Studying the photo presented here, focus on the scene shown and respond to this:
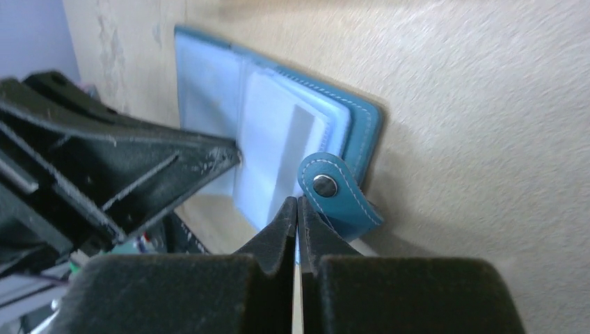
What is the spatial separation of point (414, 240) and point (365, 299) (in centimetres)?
9.8

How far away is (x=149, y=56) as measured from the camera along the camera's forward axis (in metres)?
0.26

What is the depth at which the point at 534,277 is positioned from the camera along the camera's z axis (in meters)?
0.09

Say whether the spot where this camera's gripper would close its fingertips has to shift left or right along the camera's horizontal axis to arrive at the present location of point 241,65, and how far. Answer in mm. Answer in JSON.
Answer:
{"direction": "left", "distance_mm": 29}

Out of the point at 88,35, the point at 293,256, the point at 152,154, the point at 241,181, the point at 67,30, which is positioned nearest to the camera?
the point at 293,256

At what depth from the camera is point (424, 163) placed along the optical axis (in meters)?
0.11

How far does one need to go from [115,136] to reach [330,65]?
114 millimetres

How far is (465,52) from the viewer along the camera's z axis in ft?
0.29

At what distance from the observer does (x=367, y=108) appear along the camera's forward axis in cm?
11.5

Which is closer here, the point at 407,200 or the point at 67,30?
the point at 407,200

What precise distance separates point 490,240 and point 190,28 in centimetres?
20.4

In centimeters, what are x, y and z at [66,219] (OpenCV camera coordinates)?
(-12.1, 2.5, 15.5)

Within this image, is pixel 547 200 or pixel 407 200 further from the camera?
pixel 407 200

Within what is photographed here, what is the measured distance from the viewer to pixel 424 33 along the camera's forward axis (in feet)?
0.32

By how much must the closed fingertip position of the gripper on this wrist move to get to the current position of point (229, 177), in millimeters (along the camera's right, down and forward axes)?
(-47, -12, 56)

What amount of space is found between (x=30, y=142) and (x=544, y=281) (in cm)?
21.9

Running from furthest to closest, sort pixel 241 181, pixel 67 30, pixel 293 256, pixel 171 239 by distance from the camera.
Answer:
pixel 67 30 > pixel 171 239 > pixel 241 181 > pixel 293 256

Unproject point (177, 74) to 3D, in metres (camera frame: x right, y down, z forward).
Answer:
(-0.089, -0.070, 0.216)

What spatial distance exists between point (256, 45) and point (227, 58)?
0.02m

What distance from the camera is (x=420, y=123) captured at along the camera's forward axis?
10.6 centimetres

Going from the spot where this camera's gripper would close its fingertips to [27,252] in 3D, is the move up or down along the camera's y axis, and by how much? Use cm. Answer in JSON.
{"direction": "down", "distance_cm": 3.4}

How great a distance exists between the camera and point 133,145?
15.9cm

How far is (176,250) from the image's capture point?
34.4 cm

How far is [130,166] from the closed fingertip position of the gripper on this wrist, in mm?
93

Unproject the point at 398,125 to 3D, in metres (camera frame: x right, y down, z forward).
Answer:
(0.036, -0.017, 0.112)

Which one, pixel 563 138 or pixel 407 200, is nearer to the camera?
pixel 563 138
